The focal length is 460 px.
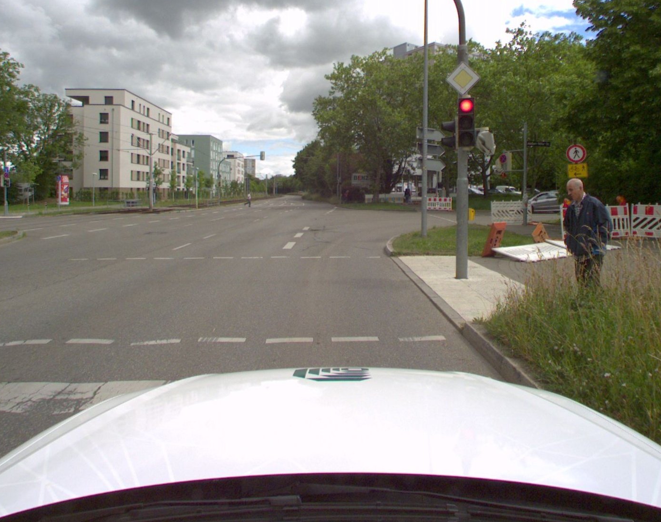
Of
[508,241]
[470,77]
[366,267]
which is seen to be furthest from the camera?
[508,241]

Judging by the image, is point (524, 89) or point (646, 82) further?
point (524, 89)

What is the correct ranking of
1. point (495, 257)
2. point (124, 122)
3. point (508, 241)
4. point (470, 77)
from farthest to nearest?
point (124, 122) > point (508, 241) > point (495, 257) > point (470, 77)

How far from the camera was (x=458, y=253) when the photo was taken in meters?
11.1

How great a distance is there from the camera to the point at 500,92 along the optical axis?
35.3 m

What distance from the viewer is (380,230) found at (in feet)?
58.7

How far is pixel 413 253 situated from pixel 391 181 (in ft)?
142

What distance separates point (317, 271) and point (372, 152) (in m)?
38.5

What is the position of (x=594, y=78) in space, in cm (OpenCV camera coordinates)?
(916, -620, 1539)

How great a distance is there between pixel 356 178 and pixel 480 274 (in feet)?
155

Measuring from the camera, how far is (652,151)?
16363mm

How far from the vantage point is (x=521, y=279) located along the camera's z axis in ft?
13.5

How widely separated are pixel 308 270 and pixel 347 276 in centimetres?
102

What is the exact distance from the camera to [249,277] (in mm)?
8544

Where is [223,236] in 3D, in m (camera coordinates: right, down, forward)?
(-3.76, -0.86, 16.19)

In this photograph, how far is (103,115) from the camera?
225ft

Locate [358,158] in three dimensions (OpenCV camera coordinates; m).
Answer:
(2.98, -10.84, 48.67)

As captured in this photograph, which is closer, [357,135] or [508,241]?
[508,241]

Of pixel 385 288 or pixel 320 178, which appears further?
pixel 320 178

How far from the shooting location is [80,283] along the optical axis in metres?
8.10

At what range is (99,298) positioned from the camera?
277 inches

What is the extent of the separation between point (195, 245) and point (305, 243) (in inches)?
128

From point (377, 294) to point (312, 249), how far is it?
548 centimetres
